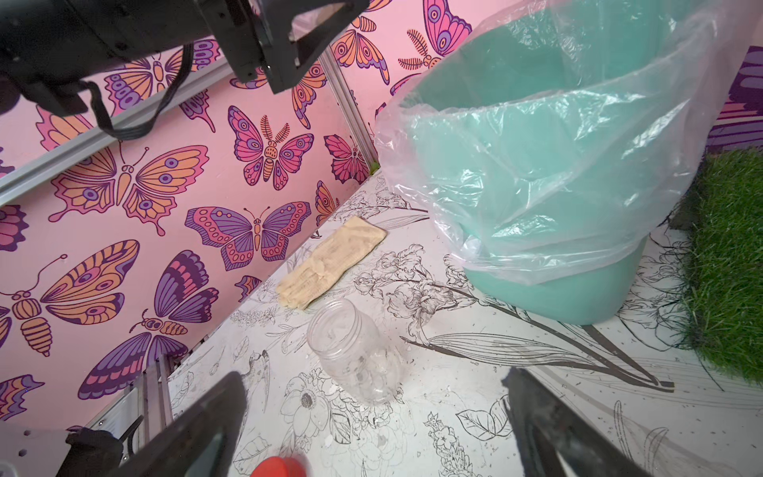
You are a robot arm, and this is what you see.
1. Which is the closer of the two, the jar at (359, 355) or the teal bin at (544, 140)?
The teal bin
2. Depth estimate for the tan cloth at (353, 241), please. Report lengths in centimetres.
59.6 centimeters
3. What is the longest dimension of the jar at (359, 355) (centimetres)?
14.2 centimeters
